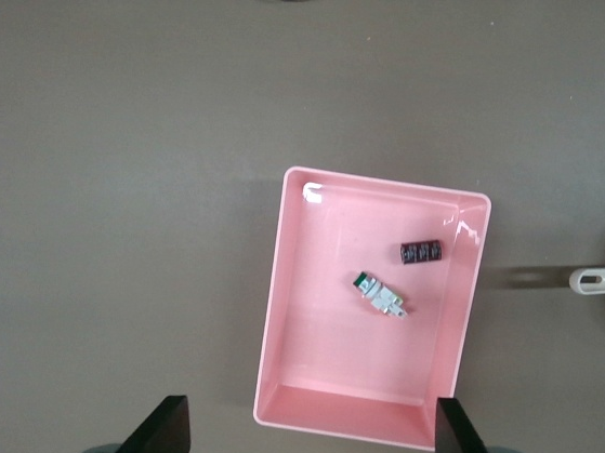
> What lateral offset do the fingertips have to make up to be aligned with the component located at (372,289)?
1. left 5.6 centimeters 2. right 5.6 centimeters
2
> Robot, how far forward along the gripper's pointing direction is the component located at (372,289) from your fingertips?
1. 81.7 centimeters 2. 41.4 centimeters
2
